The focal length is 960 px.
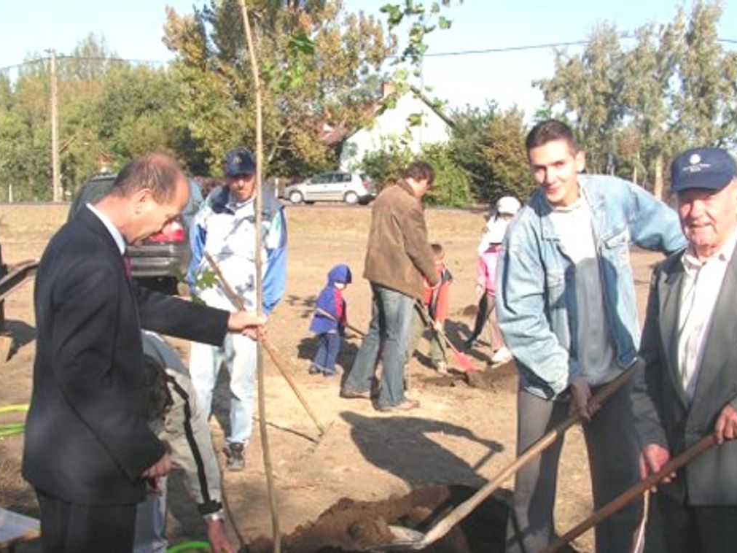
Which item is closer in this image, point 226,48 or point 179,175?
point 179,175

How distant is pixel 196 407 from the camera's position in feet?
12.1

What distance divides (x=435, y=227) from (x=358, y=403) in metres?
20.3

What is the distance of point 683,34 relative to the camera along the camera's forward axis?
50145 mm

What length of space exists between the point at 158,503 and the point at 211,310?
85 cm

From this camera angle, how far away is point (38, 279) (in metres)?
2.84

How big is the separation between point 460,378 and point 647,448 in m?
5.83

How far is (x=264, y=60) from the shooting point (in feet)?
15.8

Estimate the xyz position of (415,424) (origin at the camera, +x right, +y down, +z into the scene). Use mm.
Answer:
(364, 1140, 7386)

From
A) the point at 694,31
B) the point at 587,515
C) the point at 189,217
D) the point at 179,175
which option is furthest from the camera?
the point at 694,31

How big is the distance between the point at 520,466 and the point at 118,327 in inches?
67.6

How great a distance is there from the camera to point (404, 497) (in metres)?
5.26

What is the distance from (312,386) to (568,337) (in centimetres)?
489

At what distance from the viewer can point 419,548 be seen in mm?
4034

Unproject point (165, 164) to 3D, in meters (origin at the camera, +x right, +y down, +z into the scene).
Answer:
(-0.63, -0.35, 2.96)

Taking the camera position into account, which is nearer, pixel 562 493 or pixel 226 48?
pixel 562 493

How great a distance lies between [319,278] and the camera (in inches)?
655

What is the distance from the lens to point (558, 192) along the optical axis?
3793 millimetres

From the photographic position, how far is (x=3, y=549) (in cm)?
386

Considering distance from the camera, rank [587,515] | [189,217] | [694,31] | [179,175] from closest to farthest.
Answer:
[179,175], [587,515], [189,217], [694,31]

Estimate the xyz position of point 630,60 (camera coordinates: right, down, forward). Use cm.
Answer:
(1413, -1164, 5206)

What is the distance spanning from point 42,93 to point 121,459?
69218mm

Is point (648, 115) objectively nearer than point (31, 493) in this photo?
No
